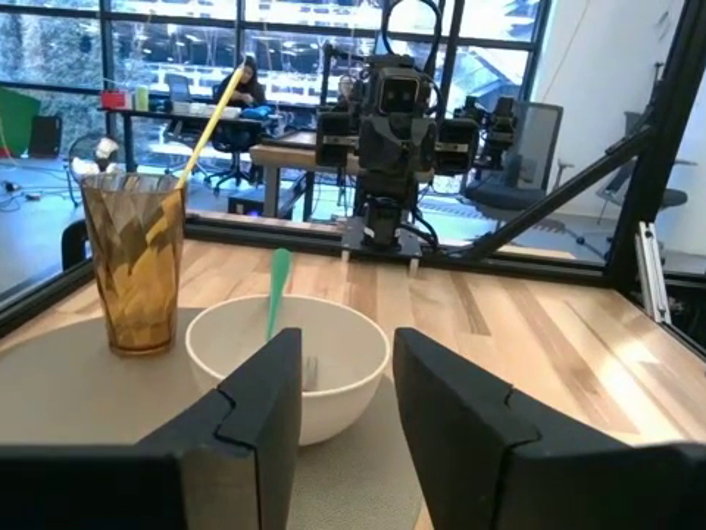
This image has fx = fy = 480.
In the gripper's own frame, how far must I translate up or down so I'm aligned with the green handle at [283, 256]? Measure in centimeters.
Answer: down: 8.5 centimeters
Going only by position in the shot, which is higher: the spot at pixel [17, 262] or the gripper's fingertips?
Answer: the spot at pixel [17, 262]
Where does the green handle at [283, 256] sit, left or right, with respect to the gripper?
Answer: left
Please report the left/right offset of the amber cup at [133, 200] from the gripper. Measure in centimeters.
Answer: left: 15.3 centimeters
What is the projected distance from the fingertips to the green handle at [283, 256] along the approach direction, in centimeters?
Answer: 32.5 centimeters
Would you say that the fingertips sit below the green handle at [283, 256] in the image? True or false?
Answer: true
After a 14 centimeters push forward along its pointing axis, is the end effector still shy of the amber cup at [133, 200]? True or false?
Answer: true
